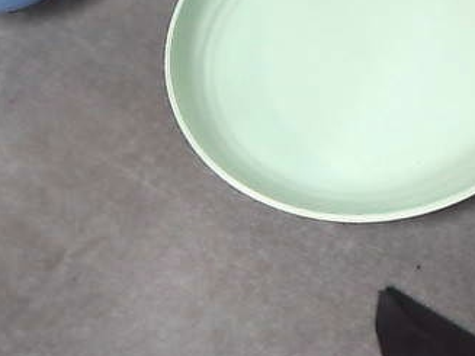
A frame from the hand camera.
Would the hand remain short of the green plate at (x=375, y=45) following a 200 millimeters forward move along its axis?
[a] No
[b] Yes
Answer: [b]
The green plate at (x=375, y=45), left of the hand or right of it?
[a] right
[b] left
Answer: [a]
